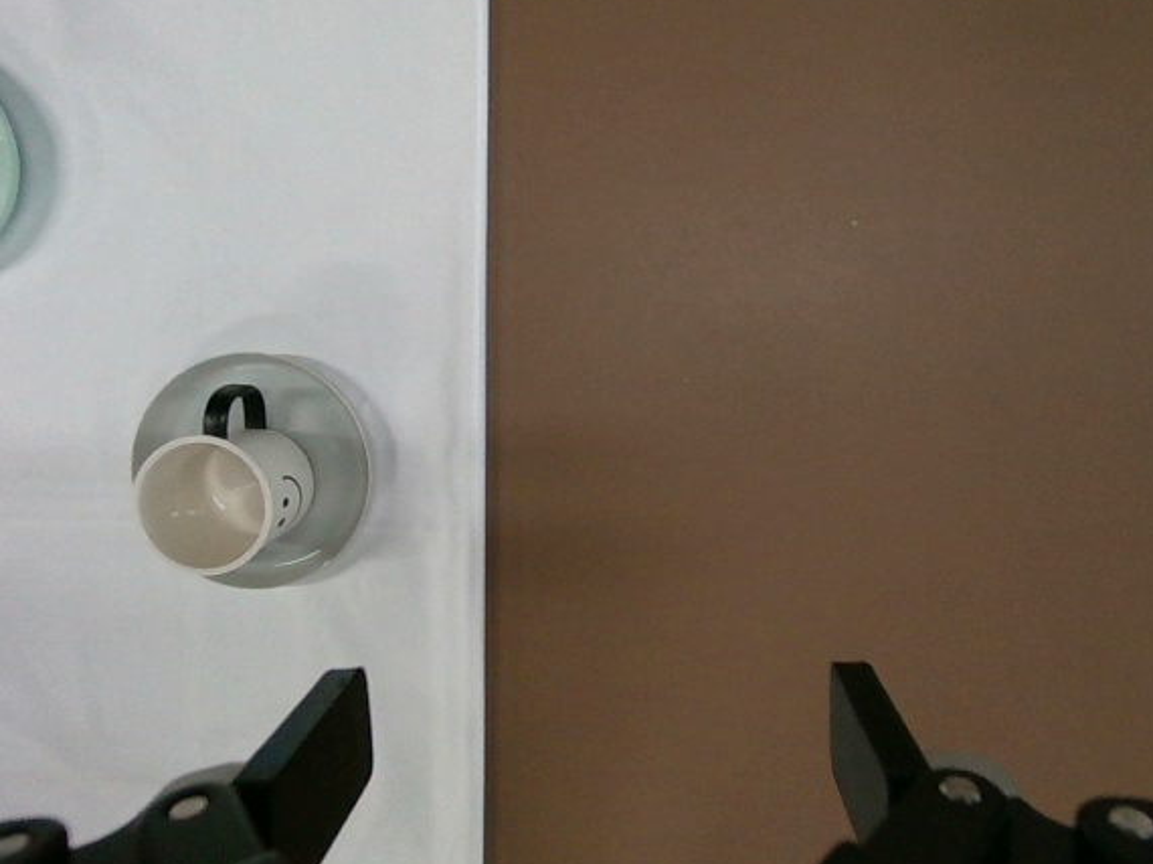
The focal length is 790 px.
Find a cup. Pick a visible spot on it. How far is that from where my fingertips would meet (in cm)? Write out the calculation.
Where the fingertips would meet: pixel (600, 678), depth ≈ 16.4 cm
Cup: pixel (217, 492), depth ≈ 60.6 cm
Ahead = object depth - fingertip depth = 60.6 - 16.4 = 44.2 cm
Right of the fingertips ≈ -32.8 cm
Down from the fingertips ≈ 1.7 cm
Total distance = sqrt(ahead^2 + right^2 + down^2) = sqrt(44.2^2 + (-32.8)^2 + 1.7^2) = 55.1 cm
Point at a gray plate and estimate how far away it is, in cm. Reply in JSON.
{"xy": [308, 409], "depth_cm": 60.5}
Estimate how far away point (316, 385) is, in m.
0.603
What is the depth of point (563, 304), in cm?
60.5
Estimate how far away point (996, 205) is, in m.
0.599
